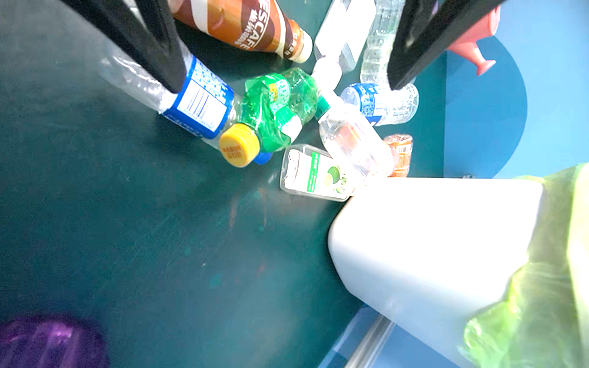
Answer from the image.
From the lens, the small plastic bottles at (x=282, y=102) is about 8.6 inches away.
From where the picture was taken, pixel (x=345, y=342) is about 18.0 inches away.
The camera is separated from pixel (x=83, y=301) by 6.8 inches.
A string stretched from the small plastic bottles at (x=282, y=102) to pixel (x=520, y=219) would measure 11.1 inches.
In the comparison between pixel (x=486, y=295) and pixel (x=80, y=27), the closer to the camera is pixel (x=80, y=27).
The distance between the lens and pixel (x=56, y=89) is 6.2 inches.
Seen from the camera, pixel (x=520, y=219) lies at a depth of 8.9 inches.
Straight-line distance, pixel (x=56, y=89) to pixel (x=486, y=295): 15.9 inches.
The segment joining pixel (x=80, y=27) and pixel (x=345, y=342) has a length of 23.9 inches.
